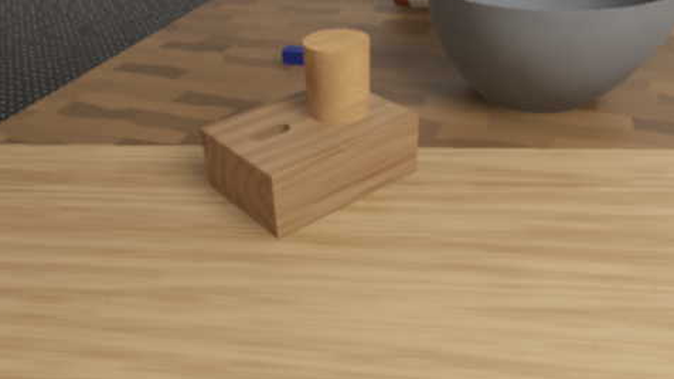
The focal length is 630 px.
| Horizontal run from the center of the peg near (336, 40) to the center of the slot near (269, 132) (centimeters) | 4.2cm |
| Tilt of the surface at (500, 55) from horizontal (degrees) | 71° |
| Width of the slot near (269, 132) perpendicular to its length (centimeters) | 1.1cm |
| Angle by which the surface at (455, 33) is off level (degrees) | 75° |
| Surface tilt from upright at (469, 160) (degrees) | 90° |
